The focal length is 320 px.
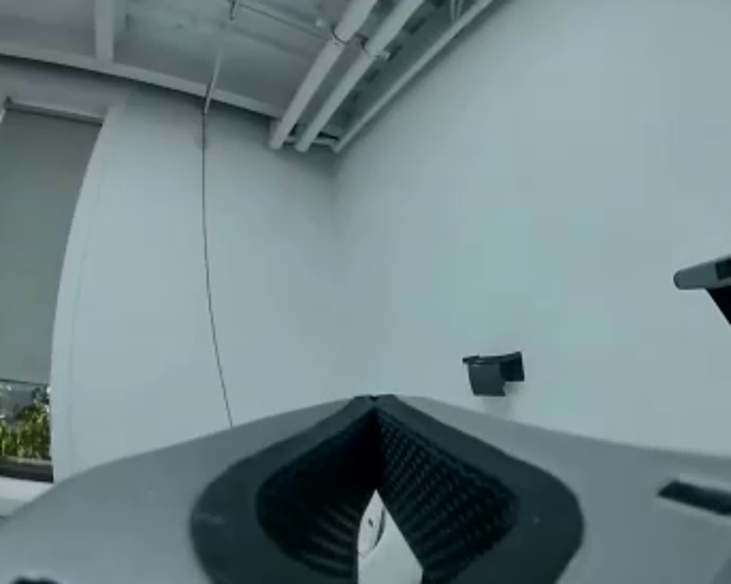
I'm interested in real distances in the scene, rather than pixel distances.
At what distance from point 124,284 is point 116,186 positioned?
1.848ft

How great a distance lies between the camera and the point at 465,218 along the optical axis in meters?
1.261

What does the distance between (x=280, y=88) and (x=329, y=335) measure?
1.703 m

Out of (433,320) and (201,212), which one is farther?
(201,212)

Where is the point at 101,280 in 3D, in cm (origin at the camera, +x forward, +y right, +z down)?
(137.4, -133.5, -1.4)

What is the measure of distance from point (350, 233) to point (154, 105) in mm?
1551

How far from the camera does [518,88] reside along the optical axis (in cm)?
101.9

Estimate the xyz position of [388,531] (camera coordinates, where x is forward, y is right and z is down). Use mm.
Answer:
(1029, 80, 844)

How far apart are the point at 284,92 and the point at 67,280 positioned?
176.1 cm

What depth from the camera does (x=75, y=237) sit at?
51.85 inches

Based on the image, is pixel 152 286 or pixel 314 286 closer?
pixel 152 286

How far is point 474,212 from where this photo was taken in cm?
122.3

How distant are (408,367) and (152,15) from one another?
7.839 ft

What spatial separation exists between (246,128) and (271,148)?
227 millimetres

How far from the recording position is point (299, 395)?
5.966 ft

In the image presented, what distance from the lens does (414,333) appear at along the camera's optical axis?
4.908 ft

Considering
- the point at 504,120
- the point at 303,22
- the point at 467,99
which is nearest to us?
the point at 504,120

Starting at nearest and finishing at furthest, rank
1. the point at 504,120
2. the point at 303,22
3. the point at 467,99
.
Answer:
1. the point at 504,120
2. the point at 467,99
3. the point at 303,22

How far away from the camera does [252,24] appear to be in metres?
1.408

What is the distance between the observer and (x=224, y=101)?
176.3 centimetres

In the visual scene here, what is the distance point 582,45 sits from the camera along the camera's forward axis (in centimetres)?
78.4

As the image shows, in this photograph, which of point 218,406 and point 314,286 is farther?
point 314,286

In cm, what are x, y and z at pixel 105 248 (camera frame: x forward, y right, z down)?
(140.3, -135.3, -18.2)
